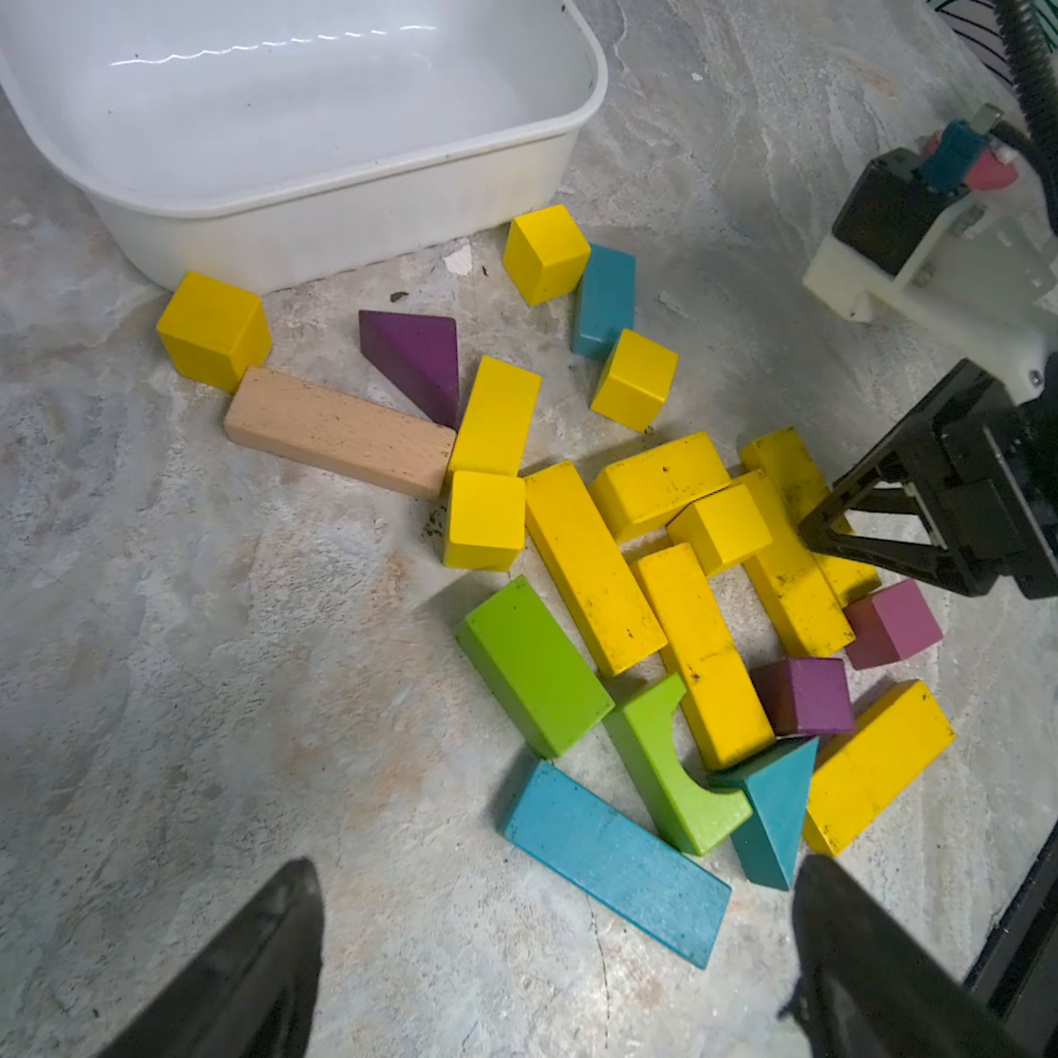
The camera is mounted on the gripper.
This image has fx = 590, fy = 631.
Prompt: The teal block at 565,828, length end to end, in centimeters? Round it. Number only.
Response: 9

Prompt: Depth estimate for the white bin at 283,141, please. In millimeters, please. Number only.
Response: 300

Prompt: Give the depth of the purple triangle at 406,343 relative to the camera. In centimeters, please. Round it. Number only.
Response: 26

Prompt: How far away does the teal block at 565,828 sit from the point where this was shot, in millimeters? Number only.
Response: 222

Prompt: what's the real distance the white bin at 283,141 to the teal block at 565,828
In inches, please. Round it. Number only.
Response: 13

